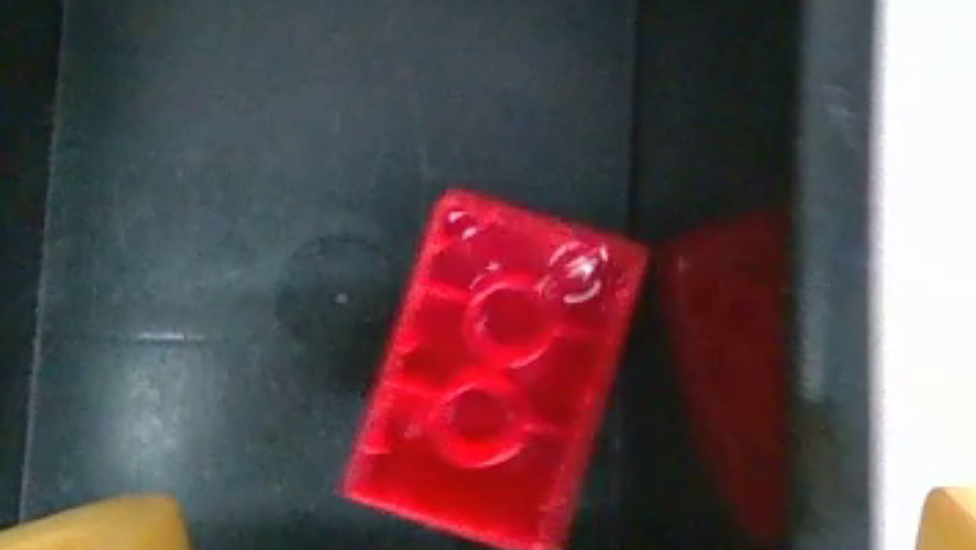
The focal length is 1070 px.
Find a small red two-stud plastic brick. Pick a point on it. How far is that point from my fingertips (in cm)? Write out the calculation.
Where the fingertips would meet: pixel (557, 539), depth ≈ 9.4 cm
Small red two-stud plastic brick: pixel (488, 405), depth ≈ 15.4 cm
Ahead = object depth − fingertip depth = 15.4 − 9.4 = 6.0 cm
Right of the fingertips ≈ -0.9 cm
Down from the fingertips ≈ 0.3 cm
Straight-line distance = √(ahead² + right² + down²) = √(6.0² + (-0.9)² + 0.3²) = 6.1 cm
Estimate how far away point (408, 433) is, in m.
0.15
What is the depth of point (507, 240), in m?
0.16
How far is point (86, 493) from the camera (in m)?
0.17
